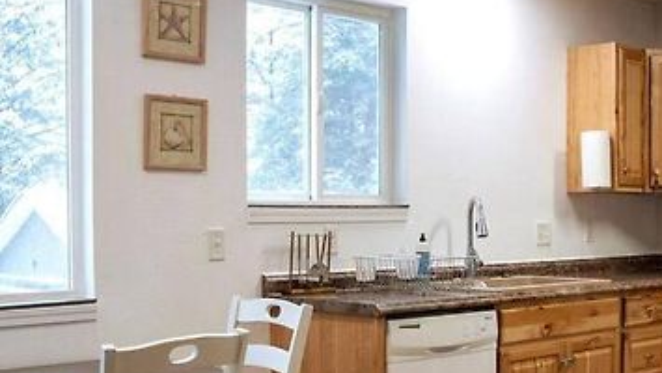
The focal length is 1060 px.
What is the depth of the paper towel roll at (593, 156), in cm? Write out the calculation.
Endpoints: (594, 130), (596, 190)
True size ≈ 29.6 cm
Size in the image = sqrt((596 - 594)^2 + (190 - 130)^2) = 60 px
Depth = focal length * true size / size in the image = 1060 * 29.6 / 60 = 522.9 cm
